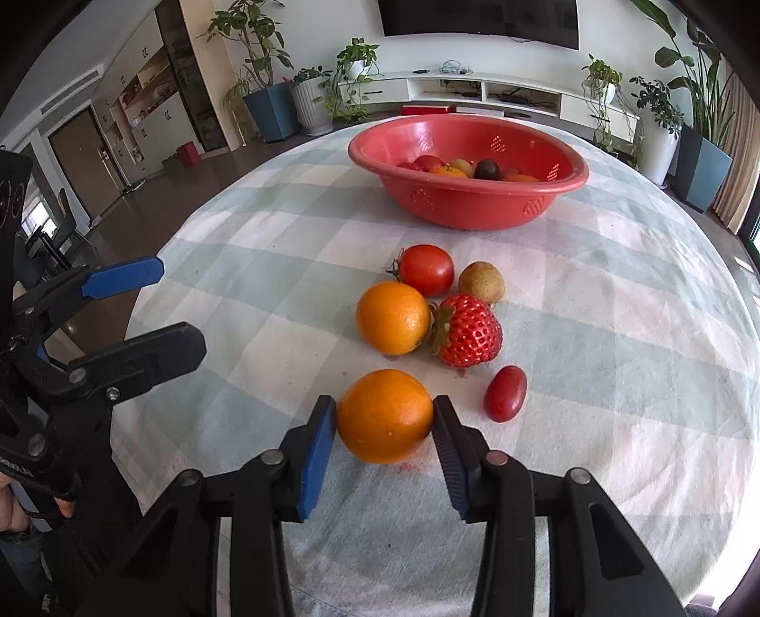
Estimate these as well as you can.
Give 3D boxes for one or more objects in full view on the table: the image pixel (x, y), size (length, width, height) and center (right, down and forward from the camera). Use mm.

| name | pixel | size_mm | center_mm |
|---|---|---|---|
| red strawberry | [467, 333] | [32, 28, 30] | [41, 15, 133] |

